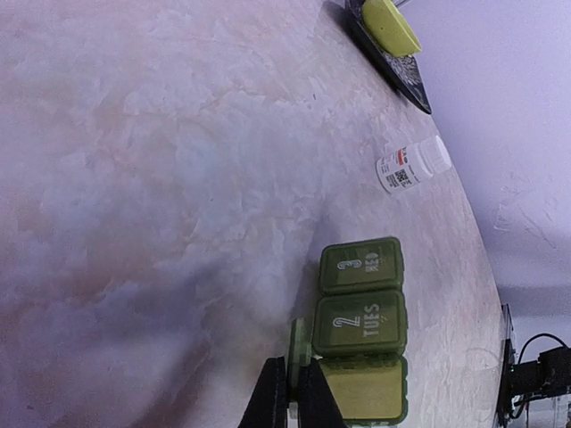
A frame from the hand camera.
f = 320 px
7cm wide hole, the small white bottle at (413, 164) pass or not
Yes.
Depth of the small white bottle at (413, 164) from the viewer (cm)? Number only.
23.3
